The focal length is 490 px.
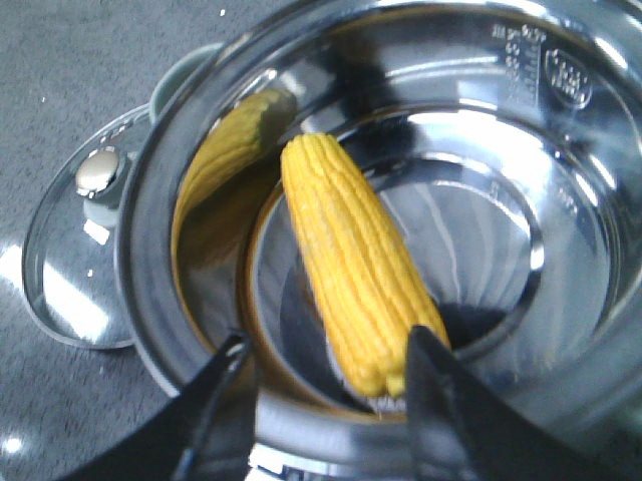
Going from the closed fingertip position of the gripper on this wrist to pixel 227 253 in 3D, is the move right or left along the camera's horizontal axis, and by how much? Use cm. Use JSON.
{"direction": "left", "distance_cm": 5.3}

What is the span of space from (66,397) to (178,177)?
0.198 metres

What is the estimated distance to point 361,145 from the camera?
29.3 centimetres

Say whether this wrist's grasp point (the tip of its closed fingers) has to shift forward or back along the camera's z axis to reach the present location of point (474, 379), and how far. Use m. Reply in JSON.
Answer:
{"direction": "back", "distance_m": 0.030}

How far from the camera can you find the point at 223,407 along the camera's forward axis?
8.5cm

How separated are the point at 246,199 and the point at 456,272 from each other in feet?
0.407

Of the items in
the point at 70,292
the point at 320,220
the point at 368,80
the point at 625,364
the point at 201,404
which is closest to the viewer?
the point at 201,404

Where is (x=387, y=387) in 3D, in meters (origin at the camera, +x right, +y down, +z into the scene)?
(0.022, 0.056, 0.177)

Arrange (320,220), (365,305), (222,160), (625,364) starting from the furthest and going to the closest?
(222,160), (320,220), (365,305), (625,364)

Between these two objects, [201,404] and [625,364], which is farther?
[625,364]

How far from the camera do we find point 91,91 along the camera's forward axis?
498 millimetres

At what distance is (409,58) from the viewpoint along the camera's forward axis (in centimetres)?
26.2

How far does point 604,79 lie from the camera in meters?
0.196

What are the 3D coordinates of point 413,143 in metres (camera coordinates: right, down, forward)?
(0.052, -0.051, 0.289)

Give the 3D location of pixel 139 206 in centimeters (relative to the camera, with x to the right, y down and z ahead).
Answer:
(-8.1, -1.0, 21.7)

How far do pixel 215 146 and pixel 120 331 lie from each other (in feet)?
0.559

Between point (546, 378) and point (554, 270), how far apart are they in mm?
121

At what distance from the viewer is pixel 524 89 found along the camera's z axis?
239 millimetres

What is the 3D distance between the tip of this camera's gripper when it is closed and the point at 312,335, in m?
0.139

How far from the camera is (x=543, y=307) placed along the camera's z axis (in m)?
0.244

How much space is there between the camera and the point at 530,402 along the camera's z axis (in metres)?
0.137

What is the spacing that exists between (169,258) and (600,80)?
19.1 centimetres

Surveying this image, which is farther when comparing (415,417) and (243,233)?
(243,233)

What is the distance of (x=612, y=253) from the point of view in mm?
219

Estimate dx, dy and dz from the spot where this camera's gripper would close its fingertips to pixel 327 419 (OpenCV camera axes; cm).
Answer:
(0.0, 2.6, 3.3)

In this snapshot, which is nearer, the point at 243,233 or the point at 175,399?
the point at 175,399

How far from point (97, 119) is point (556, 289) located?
42.3 centimetres
